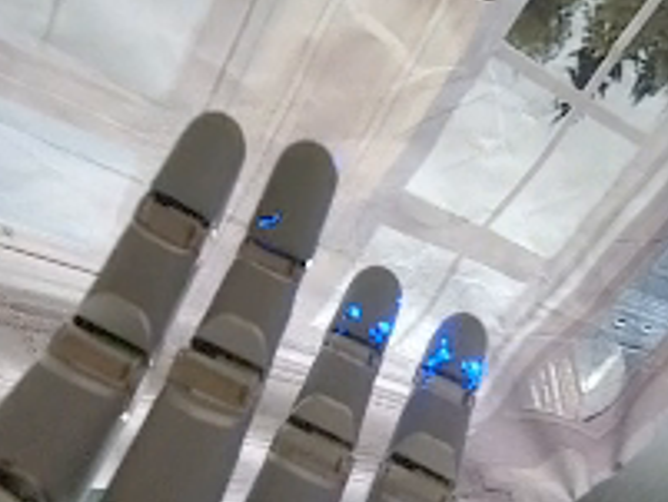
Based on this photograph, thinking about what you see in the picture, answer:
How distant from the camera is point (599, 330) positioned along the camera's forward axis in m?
0.700

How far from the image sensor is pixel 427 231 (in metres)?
0.606

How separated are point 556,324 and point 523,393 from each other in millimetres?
76

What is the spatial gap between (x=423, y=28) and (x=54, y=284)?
12.34 inches

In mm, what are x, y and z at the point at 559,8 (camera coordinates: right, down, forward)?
(150, -142, 531)

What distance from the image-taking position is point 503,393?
713mm

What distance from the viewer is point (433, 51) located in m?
0.524

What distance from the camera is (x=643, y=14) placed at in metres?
0.551

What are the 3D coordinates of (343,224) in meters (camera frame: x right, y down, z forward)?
(0.007, -0.014, 0.582)

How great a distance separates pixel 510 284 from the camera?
664 millimetres

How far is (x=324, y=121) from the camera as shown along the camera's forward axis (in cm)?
53.0

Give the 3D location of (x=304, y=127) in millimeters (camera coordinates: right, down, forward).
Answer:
(-21, -73, 530)

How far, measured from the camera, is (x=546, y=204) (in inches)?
24.48

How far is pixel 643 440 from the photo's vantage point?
80.3 cm
